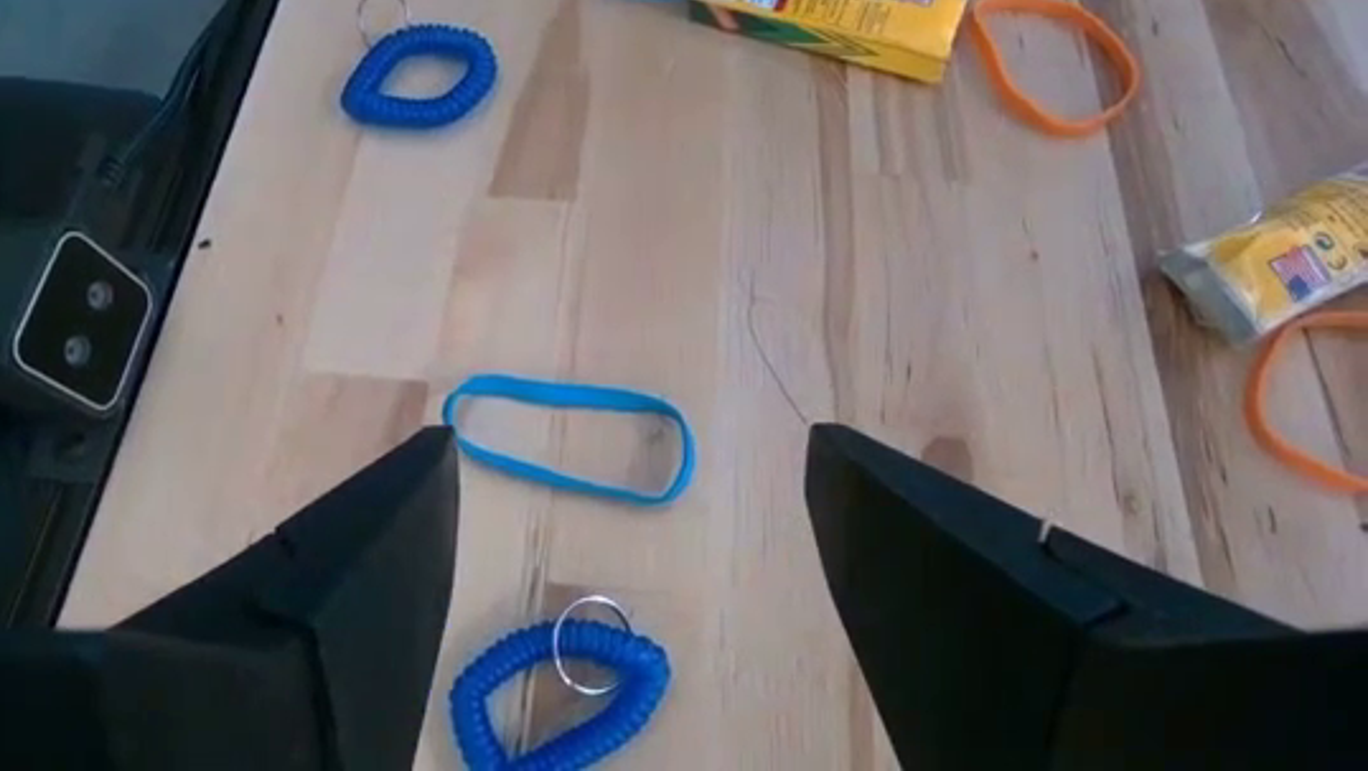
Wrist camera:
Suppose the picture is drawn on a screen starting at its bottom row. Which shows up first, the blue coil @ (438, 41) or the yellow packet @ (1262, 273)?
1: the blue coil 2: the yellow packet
2: the yellow packet
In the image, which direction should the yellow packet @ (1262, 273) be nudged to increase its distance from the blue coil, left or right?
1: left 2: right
2: right
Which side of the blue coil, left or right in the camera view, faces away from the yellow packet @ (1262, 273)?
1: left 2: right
1: left
